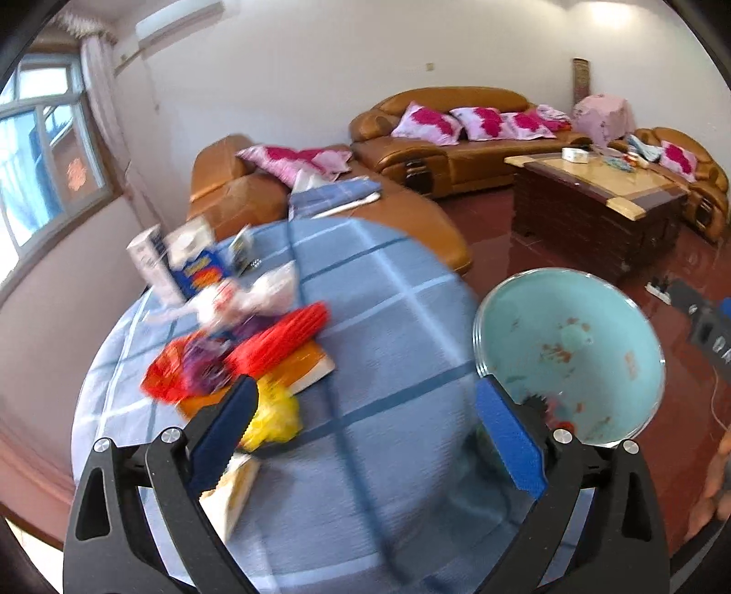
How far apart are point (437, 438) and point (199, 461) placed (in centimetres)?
15.0

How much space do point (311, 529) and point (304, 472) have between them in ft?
0.14

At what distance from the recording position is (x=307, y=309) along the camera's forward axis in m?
0.26

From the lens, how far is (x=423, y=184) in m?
1.74

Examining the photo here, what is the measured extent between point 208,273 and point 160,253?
0.288 feet

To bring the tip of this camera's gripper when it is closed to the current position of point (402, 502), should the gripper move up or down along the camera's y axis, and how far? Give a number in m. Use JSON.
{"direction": "down", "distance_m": 0.087}

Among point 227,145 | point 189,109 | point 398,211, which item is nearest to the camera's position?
point 398,211

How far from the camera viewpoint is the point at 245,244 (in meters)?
0.44

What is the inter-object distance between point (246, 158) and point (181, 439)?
1.48 metres

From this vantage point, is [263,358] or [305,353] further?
[305,353]

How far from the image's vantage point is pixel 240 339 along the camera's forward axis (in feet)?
0.80

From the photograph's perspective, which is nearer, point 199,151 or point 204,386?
point 204,386

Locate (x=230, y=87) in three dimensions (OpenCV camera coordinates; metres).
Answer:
(-1.165, -1.833, 1.693)

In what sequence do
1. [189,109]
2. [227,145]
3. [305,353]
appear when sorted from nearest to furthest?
[305,353]
[227,145]
[189,109]

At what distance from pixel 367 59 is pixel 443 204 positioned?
1607 millimetres

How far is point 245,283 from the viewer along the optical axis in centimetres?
38.9

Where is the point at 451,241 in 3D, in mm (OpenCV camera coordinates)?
(272, -186, 856)

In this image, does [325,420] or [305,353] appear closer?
[325,420]

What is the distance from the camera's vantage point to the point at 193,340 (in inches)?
8.33

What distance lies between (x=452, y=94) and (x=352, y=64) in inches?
37.75

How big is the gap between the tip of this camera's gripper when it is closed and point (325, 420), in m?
0.09

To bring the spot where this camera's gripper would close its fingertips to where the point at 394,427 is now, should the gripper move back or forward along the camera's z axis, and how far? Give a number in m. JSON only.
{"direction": "forward", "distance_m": 0.049}

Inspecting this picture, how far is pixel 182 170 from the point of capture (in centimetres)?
194.1

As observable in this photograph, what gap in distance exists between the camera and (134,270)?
5.384 ft

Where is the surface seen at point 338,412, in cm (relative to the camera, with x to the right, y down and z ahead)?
(-2.1, 8.5, 20.1)

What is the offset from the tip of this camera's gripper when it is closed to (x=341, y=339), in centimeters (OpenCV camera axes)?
(-2.3, 0.2, 13.3)

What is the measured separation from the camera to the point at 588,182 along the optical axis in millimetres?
871
